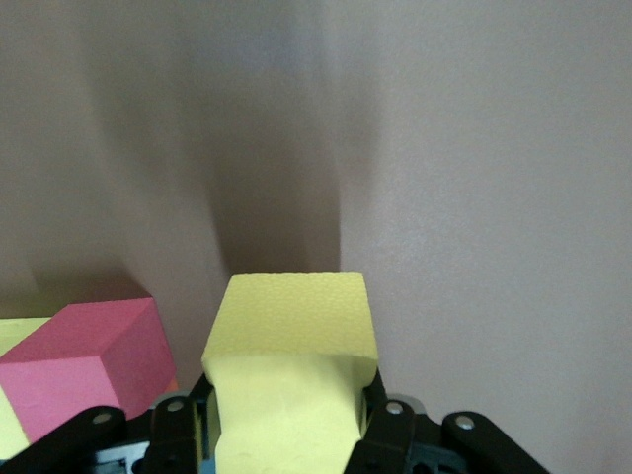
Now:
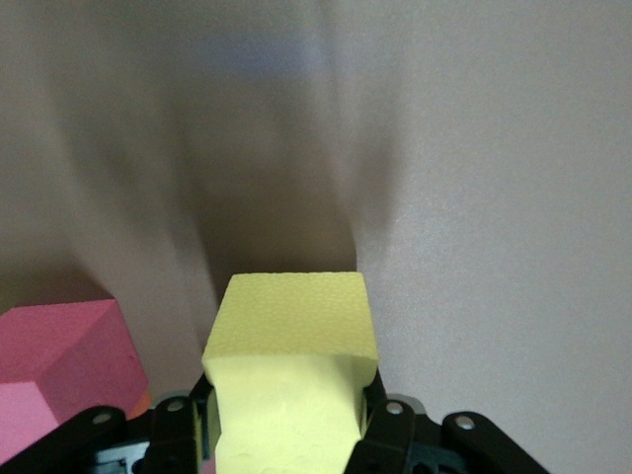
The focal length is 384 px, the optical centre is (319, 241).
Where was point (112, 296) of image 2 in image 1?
[150, 295]
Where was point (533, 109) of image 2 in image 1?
[485, 144]
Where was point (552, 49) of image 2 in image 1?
[496, 100]
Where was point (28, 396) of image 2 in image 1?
[94, 367]
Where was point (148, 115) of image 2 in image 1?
[186, 150]
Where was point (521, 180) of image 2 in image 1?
[480, 199]
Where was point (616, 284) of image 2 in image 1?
[564, 283]
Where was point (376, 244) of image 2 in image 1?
[366, 251]
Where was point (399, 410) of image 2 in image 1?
on the gripper
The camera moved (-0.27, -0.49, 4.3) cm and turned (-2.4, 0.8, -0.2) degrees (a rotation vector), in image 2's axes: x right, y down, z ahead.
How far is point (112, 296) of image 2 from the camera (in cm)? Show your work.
In image 1: (150, 295)
Lens distortion: small
Without the rotation = (150, 295) rotated by (2.4, -0.8, 0.2) degrees = (144, 278)
Disparity in x = 144 − 112 = 32 px
Pixels from centre = 144 − 319 = -175 px
Depth = (focal length × move right − pixels from centre × move ahead) ÷ disparity = (384 × (-0.27) − (-175) × 4.3) ÷ 32 = (-103.68 − (-752.5)) ÷ 32 = 648.82 ÷ 32 = 20.3 cm
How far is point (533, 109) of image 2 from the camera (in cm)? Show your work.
In image 1: (485, 144)
Lens distortion: small
Without the rotation = (485, 144) rotated by (2.4, -0.8, 0.2) degrees = (481, 128)
Disparity in x = 481 − 533 = -52 px
Pixels from centre = 481 − 319 = 162 px
Depth = (focal length × move right − pixels from centre × move ahead) ÷ disparity = (384 × (-0.27) − 162 × 4.3) ÷ (-52) = (-103.68 − 696.6) ÷ (-52) = -800.28 ÷ (-52) = 15.4 cm
